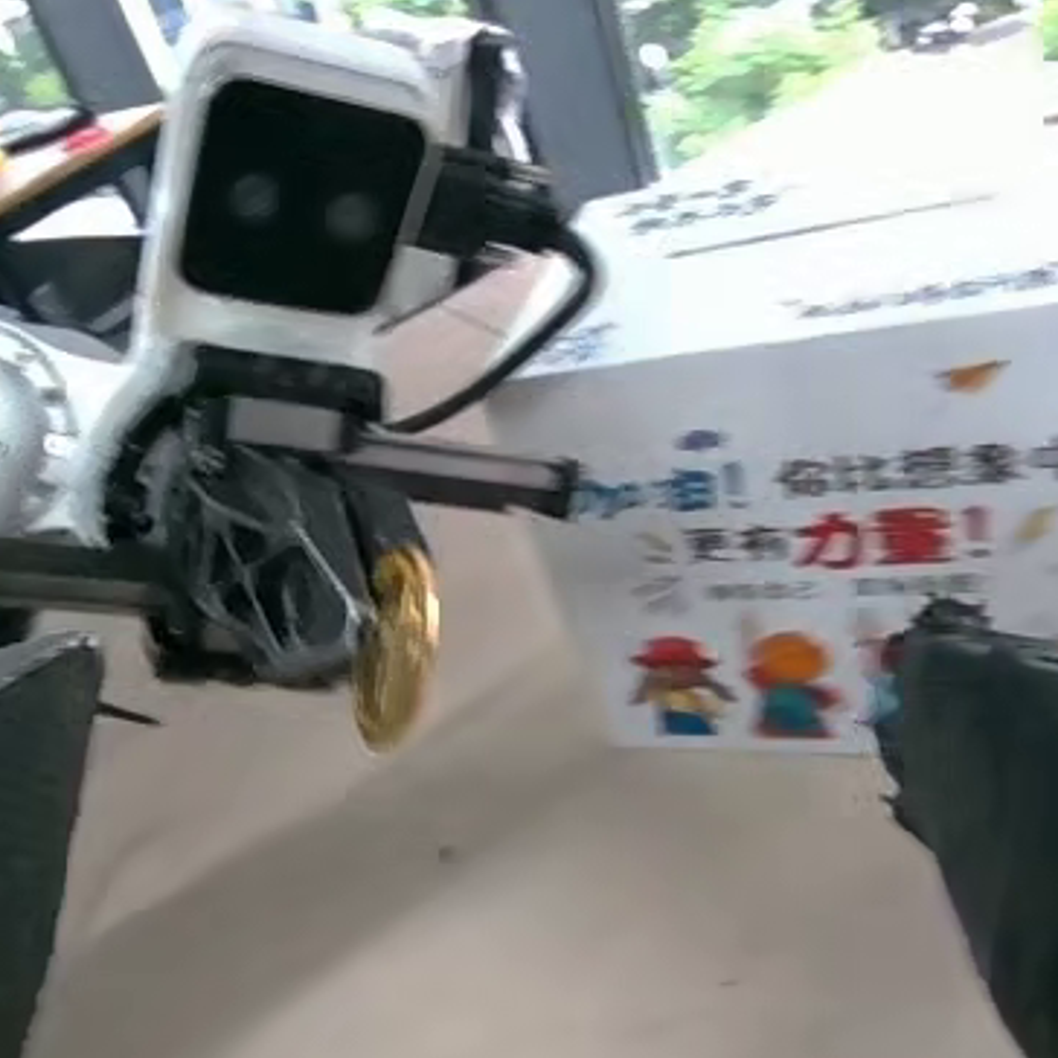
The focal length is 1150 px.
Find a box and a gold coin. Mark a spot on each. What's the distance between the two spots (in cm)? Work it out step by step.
Box: at (853, 422), depth: about 27.1 cm
Gold coin: at (396, 658), depth: about 20.6 cm
Difference in the image plane: about 12.1 cm
Depth difference = 27.1 - 20.6 = 6.5 cm
Distance = sqrt(difference in the image plane^2 + depth difference^2) = sqrt(12.1^2 + 6.5^2) = 13.7 cm
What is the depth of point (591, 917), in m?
0.333
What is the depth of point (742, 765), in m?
0.352
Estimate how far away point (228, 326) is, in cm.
22.0
